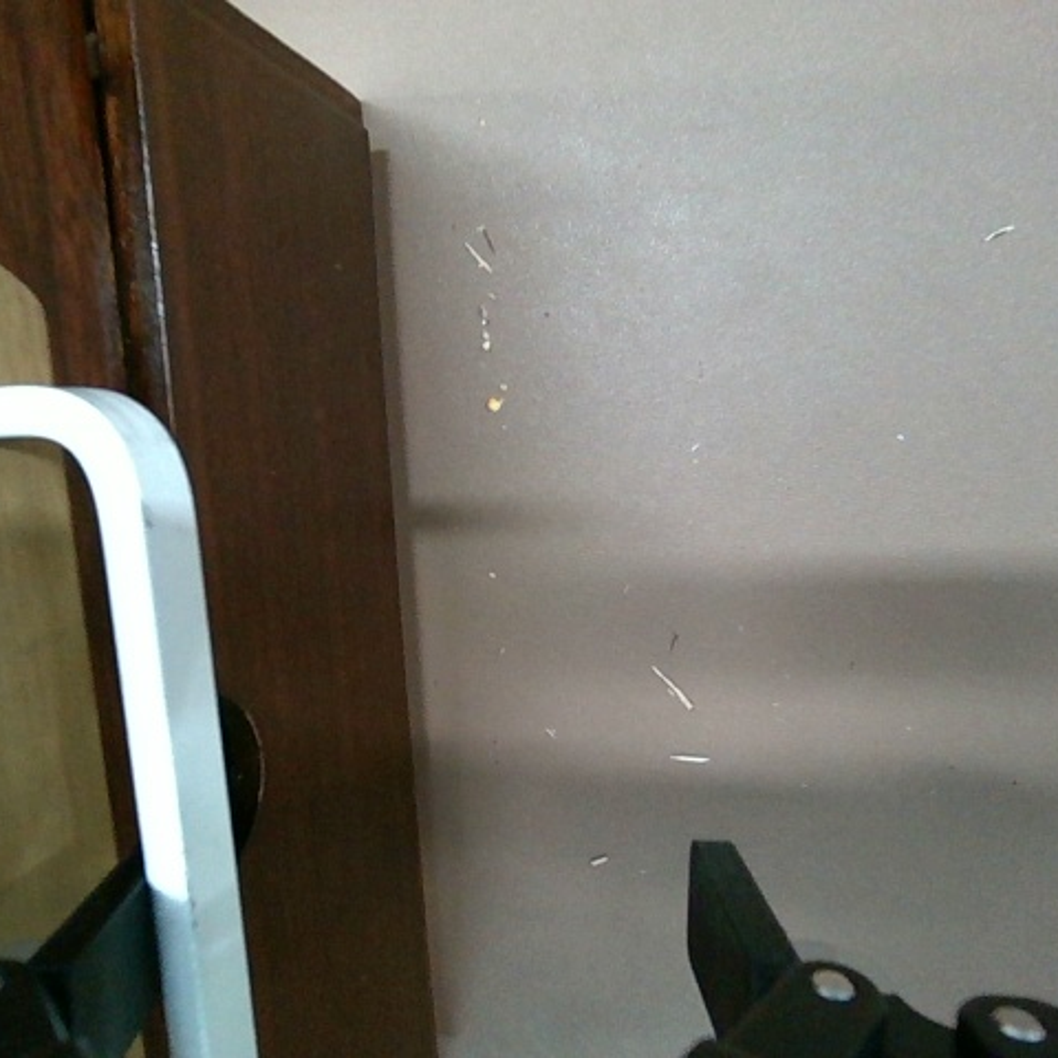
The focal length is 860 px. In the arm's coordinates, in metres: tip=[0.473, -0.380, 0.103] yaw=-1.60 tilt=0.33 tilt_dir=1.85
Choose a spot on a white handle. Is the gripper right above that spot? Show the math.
White handle: at (122, 446)
Spot straight below the gripper: (570, 671)
Gap right in the image ≈ -0.027 m
Gap up in the image ≈ 0.083 m
Image right, in the arm's axes = (cos(yaw), sin(yaw)) = (cos(-1.60), sin(-1.60)) = (-0.029, -1.000)
Image up, in the arm's axes = (-sin(yaw), cos(yaw)) = (1.000, -0.029)
Move = gap right × image right + gap up × image up = -0.027 × (-0.029, -1.000) + 0.083 × (1.000, -0.029) = (0.084, 0.025) m
Goal = tip + move = (0.473, -0.380) + (0.084, 0.025) = (0.557, -0.355) m
Length of the move = √(0.084² + 0.025²) = 0.088 m
Lined up (within 0.02 m)? 0.088 ≥ 0.02, so no
